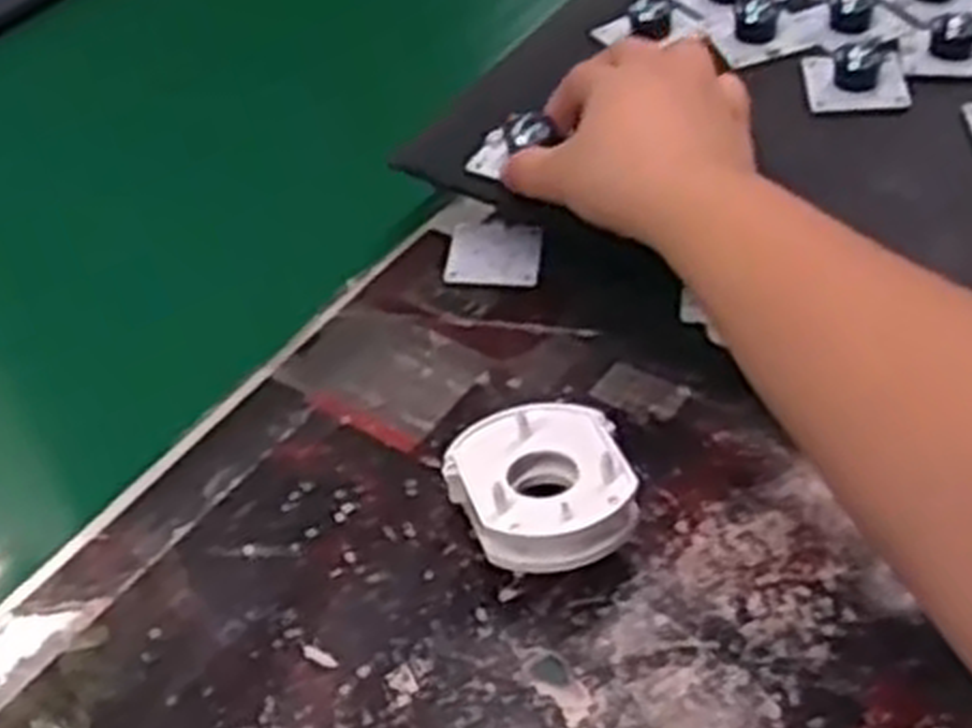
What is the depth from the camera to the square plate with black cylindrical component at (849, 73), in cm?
57.6
